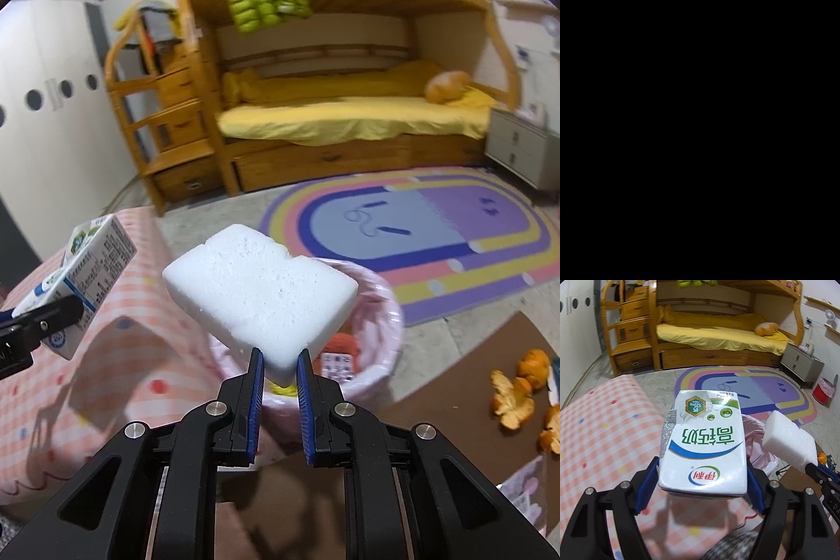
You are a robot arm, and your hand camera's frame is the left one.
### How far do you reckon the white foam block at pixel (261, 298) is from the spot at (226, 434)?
That's roughly 7.7 centimeters.

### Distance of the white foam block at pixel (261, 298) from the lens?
About 13.4 centimeters from the camera.

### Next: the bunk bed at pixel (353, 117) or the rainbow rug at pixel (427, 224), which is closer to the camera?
The rainbow rug is closer.

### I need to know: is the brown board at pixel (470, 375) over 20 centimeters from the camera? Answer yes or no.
Yes

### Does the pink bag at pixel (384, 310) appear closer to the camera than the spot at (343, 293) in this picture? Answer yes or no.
No

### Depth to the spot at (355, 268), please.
The camera is 41.9 centimeters from the spot at (355, 268).

